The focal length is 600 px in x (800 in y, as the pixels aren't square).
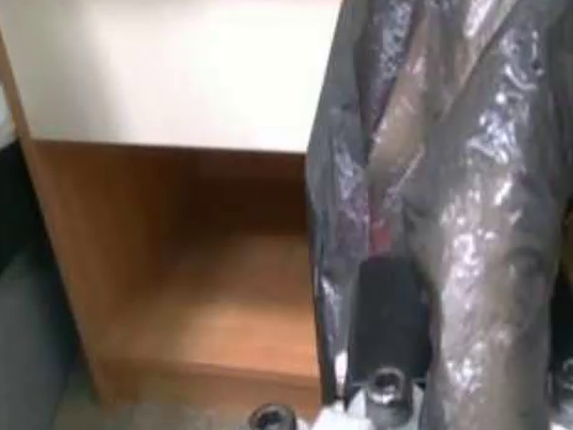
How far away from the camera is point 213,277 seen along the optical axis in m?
0.794

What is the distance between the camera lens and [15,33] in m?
0.550

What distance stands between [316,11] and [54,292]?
0.393m

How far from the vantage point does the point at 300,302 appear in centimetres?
74.0

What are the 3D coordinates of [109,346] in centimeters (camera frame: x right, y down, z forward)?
(-19.7, 11.2, 73.0)

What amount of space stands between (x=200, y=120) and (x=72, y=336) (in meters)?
0.299

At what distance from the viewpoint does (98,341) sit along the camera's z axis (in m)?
0.724

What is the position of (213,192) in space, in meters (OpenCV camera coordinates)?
(-0.104, -0.025, 0.926)

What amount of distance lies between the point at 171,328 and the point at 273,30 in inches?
13.97

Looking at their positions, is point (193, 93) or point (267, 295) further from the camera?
point (267, 295)

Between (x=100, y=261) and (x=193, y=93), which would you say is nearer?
(x=193, y=93)

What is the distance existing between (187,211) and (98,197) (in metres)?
0.198

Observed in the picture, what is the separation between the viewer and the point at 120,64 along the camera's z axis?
539mm

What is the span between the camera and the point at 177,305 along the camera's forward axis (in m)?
0.764

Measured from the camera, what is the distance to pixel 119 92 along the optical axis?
1.818 feet

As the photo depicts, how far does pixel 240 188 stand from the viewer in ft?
3.037

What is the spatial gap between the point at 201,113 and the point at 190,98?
0.52 inches

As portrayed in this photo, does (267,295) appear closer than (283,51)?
No

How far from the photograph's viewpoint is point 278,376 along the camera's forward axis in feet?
2.210

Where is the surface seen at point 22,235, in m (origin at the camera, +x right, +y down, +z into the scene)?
(-0.247, 0.015, 0.627)

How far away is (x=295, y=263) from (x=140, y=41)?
0.338 meters
